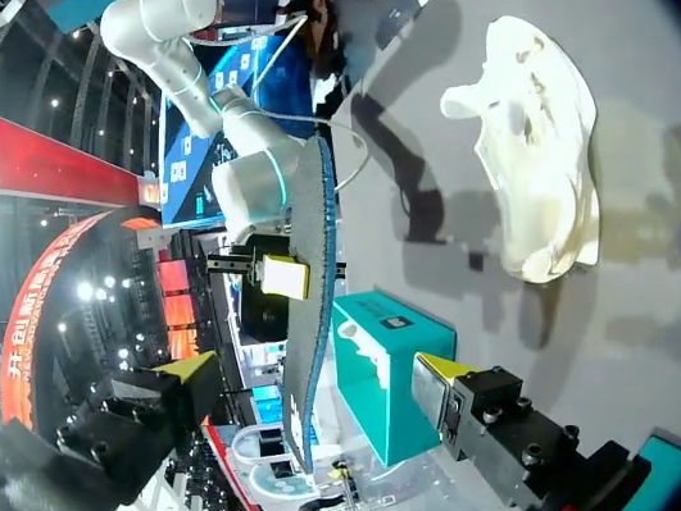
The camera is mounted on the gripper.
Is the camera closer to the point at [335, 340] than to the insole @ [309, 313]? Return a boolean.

false

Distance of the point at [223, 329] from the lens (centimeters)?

roughly 660.1 centimeters

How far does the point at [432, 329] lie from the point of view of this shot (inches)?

roughly 18.4 inches

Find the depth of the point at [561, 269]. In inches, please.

roughly 7.2 inches

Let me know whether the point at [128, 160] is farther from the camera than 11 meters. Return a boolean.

false

